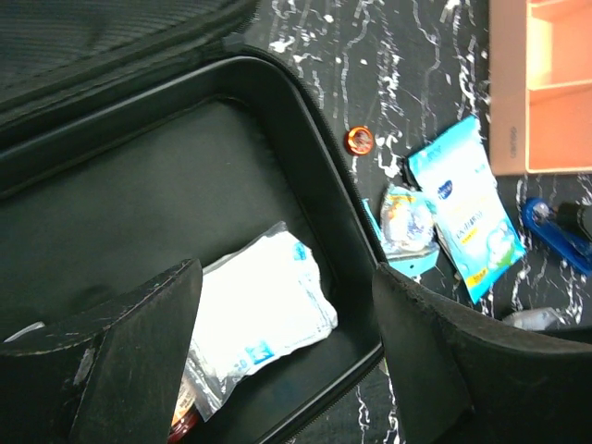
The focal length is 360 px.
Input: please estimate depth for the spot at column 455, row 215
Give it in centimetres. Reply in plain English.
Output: It's roughly 36.5 centimeters from the lens.
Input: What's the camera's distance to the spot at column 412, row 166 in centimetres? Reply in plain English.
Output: It's about 34.5 centimeters away.
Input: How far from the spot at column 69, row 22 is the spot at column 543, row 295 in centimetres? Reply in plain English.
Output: Estimated: 53.5 centimeters.
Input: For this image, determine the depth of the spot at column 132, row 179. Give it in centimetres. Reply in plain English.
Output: About 25.8 centimeters.
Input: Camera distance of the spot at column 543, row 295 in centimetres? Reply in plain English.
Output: Somewhere near 44.5 centimeters.
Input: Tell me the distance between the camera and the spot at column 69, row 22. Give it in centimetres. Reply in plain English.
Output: Somewhere near 17.1 centimeters.
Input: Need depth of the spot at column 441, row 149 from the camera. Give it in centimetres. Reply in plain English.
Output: Somewhere near 35.4 centimeters.
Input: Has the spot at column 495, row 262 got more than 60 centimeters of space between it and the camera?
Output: Nope
